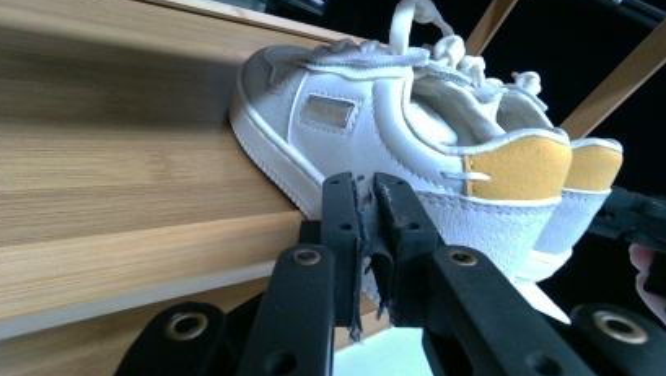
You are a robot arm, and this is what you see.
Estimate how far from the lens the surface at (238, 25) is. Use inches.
Approx. 10.4 inches
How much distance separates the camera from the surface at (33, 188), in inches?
Approx. 4.3 inches
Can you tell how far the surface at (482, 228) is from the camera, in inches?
Approx. 4.7 inches
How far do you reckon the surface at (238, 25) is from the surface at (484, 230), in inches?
Approx. 9.2 inches
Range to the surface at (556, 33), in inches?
Approx. 39.4 inches
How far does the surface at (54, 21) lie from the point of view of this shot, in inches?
Approx. 6.8 inches
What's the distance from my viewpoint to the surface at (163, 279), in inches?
Approx. 4.2 inches
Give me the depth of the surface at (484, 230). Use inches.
Approx. 4.7 inches
